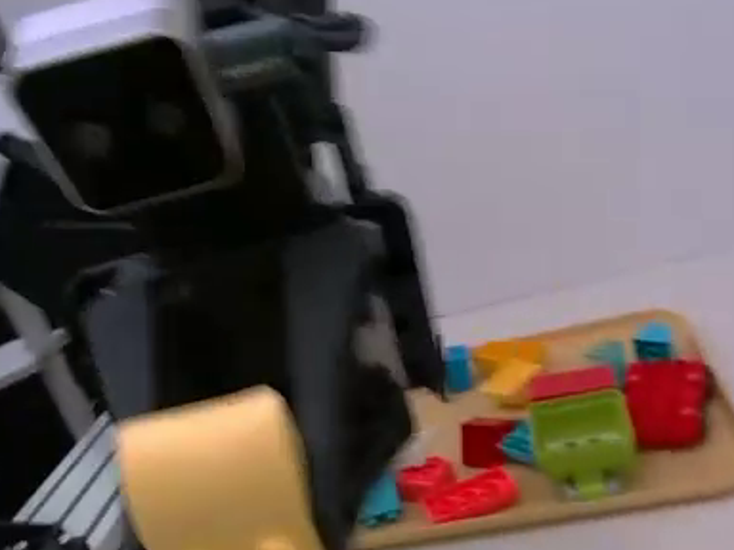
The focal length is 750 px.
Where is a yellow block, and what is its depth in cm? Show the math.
Location: (209, 468)
Endpoints: (136, 534), (304, 489)
Apparent size = √((304 - 136)² + (534 - 489)²) = 174 px
Real size ≈ 3.2 cm
Distance from the camera = focal length × real size / apparent size = 750 × 3.2 / 174 = 13.8 cm
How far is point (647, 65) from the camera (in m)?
0.715
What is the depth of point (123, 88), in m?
0.165
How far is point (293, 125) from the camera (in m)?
0.195
